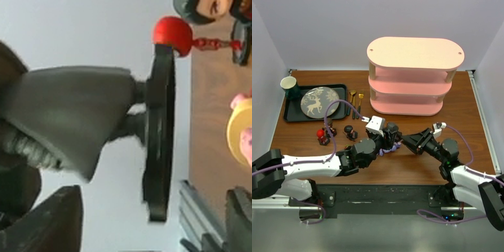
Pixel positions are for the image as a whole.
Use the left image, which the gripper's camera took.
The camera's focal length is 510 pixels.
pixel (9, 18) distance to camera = 79.7 centimeters
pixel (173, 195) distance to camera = 86.9 centimeters
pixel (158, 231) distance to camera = 86.9 centimeters
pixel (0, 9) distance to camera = 79.4 centimeters
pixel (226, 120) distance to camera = 59.2 centimeters
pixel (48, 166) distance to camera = 15.8 centimeters
